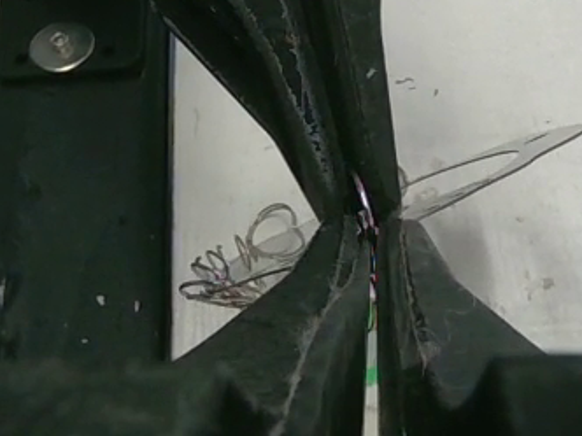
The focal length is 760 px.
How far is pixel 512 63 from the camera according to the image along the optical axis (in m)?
0.356

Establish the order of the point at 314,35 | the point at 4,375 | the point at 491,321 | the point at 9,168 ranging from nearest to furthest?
the point at 4,375
the point at 491,321
the point at 314,35
the point at 9,168

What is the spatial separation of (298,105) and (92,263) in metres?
0.206

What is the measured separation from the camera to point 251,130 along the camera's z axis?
35.0cm

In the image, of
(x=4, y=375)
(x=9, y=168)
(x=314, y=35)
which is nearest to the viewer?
(x=4, y=375)

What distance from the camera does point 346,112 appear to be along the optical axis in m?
0.143

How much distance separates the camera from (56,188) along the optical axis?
0.342m

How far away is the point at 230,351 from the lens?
87 millimetres

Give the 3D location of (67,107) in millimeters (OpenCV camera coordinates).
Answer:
(-101, -51, 360)

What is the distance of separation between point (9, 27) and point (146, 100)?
8.2 centimetres

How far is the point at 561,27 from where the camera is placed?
365mm

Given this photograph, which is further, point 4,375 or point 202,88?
point 202,88

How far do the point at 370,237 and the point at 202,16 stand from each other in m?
0.067

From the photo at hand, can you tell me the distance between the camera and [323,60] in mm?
140

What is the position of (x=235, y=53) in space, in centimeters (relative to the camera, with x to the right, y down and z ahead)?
(-1.2, -3.7, 17.0)

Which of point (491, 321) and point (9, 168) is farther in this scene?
point (9, 168)

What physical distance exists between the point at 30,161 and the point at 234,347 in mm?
285

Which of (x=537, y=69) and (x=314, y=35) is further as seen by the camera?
(x=537, y=69)

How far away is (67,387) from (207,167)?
1.021 ft

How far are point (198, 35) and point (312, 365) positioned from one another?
0.112m

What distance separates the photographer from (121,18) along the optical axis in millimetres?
376

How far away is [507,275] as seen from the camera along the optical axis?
12.17 inches

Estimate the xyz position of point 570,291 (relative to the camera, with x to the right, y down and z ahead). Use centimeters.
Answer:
(11.4, 3.0, 30.4)
